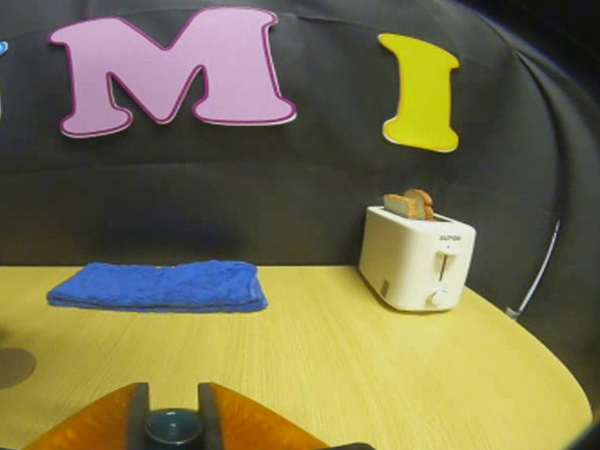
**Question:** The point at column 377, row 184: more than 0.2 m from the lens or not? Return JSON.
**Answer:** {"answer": true}

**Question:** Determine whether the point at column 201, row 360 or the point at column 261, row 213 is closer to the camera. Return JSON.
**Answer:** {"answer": "point at column 201, row 360"}

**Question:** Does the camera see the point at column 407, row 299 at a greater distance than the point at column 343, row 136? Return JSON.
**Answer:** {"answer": false}

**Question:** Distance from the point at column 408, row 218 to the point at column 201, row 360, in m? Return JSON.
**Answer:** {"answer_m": 0.399}

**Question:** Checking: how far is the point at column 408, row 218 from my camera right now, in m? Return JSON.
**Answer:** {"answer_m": 0.487}

